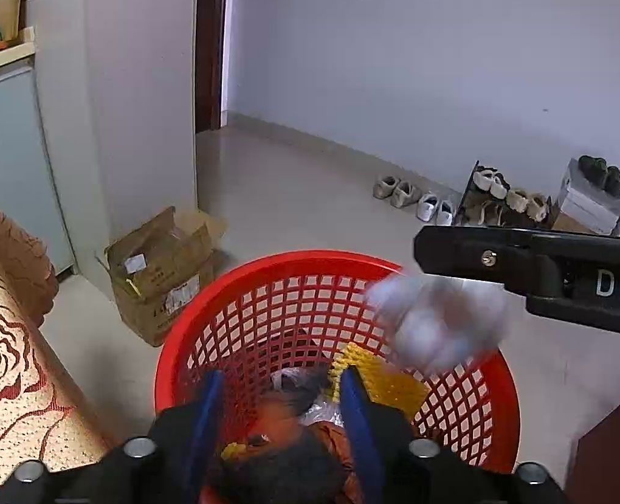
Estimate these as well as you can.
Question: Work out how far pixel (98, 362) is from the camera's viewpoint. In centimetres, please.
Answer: about 86.7 centimeters

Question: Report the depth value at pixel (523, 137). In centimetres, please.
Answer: about 144.2 centimeters

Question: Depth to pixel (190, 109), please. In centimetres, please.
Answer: about 89.4 centimeters

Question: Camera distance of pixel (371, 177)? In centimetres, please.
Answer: about 189.0 centimeters

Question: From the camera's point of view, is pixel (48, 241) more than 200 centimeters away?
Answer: no

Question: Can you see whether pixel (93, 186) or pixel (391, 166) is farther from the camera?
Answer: pixel (391, 166)

